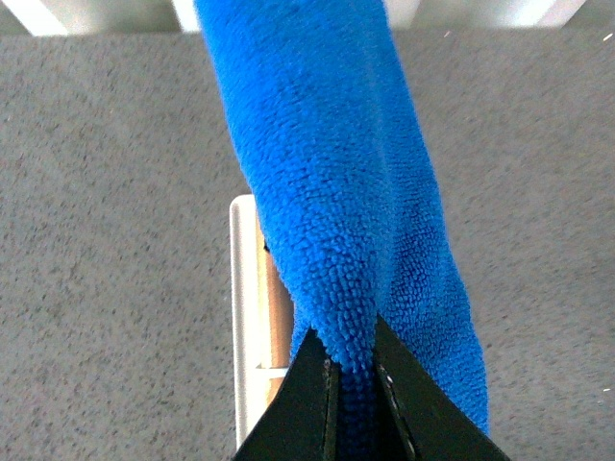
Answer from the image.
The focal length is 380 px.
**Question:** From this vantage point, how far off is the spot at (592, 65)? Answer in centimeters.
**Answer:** 36.1cm.

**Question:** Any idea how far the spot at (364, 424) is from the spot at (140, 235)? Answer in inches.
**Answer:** 10.5in.

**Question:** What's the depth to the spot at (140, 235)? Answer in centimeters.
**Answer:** 29.6cm.

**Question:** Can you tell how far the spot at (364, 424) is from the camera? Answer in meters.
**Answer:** 0.073m.

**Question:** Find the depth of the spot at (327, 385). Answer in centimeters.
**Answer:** 6.8cm.

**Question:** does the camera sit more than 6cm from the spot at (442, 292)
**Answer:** Yes.

